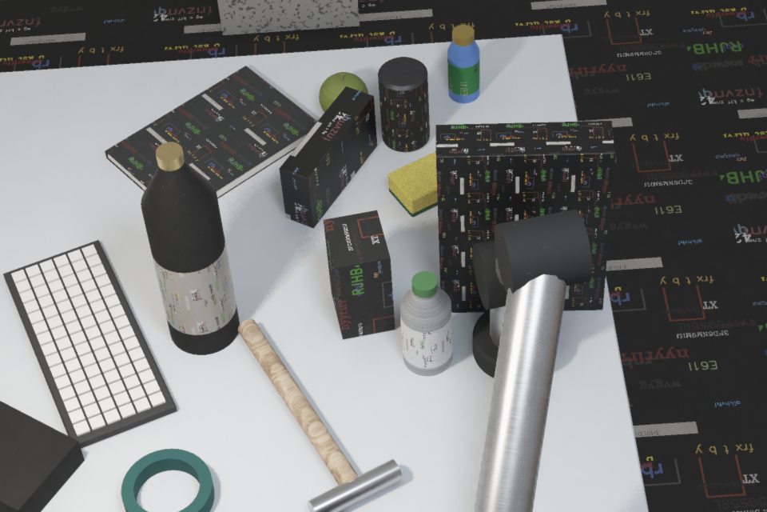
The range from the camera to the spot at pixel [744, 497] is 2.7 m.
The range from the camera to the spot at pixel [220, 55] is 3.5 m.
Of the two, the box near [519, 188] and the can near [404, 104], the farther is the can.
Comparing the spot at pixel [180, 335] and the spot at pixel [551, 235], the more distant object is the spot at pixel [180, 335].
